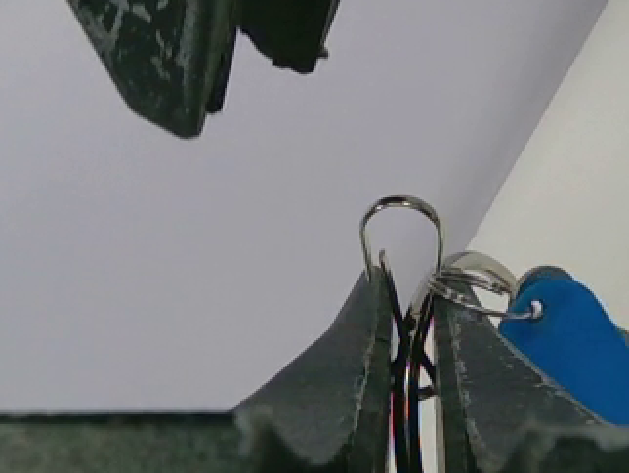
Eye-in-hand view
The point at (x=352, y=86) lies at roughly 807 millimetres from the camera.
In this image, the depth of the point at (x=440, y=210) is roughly 844 millimetres.
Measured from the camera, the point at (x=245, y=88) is 779 millimetres away.
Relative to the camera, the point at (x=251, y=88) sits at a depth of 780 millimetres.
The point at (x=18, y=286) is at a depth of 744 millimetres.
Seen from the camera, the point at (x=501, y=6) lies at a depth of 842 millimetres.
